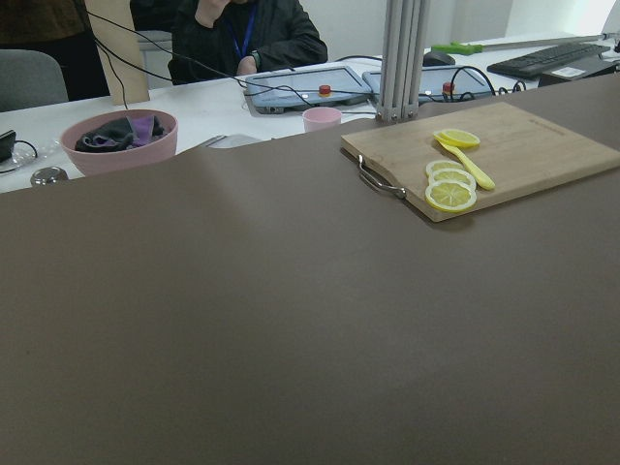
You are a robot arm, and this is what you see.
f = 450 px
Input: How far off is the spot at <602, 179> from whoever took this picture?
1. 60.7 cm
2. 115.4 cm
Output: 1. 60.7 cm
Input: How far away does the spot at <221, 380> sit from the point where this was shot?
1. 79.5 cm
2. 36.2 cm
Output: 2. 36.2 cm
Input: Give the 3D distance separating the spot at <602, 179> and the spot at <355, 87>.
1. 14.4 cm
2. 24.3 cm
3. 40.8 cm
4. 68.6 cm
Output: 4. 68.6 cm
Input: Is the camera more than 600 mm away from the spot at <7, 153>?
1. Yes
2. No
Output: 1. Yes
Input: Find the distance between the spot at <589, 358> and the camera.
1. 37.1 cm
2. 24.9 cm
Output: 1. 37.1 cm
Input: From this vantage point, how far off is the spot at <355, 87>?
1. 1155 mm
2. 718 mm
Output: 1. 1155 mm
